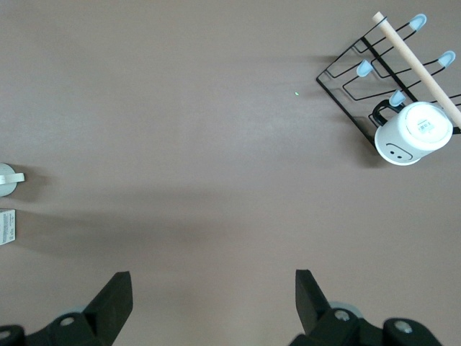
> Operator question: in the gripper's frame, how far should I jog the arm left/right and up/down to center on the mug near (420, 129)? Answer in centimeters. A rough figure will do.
right 32, up 10
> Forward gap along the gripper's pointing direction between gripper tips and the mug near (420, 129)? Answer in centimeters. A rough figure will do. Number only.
29
